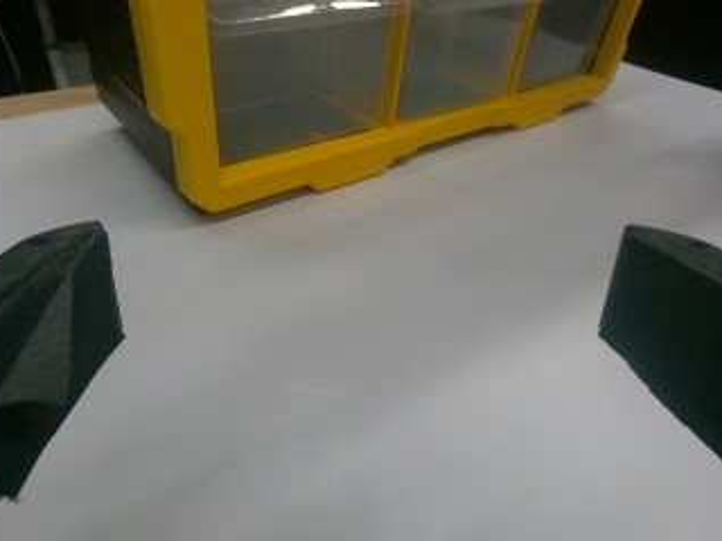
the point at (37, 222) depth ... 0.244 metres
farther of the point at (547, 111) and the point at (520, 235) ... The point at (547, 111)
deeper object, the point at (617, 158) vs the point at (251, 30) ... The point at (617, 158)
farther of the point at (368, 334) and the point at (544, 66) ... The point at (544, 66)
Euclidean the point at (37, 222)–the point at (251, 30) ... 0.147 metres
